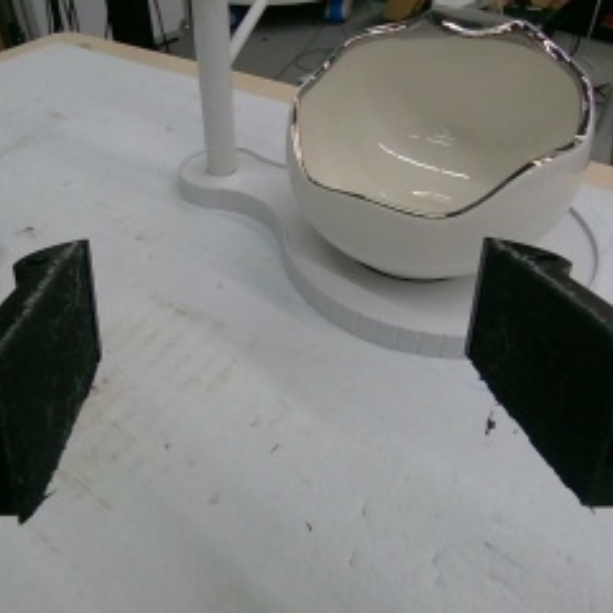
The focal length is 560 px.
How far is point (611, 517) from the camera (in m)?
0.196
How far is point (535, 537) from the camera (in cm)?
19.2
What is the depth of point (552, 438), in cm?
9.0
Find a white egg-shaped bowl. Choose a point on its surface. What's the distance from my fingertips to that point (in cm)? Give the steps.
Where the fingertips would meet: at (283, 338), depth ≈ 11.2 cm
White egg-shaped bowl: at (440, 121), depth ≈ 29.6 cm
Forward = object depth − fingertip depth = 29.6 − 11.2 = 18.4 cm
Right of the fingertips ≈ 9.9 cm
Down from the fingertips ≈ -10.5 cm
Distance = √(forward² + right² + down²) = √(18.4² + 9.9² + (-10.5)²) = 23.4 cm
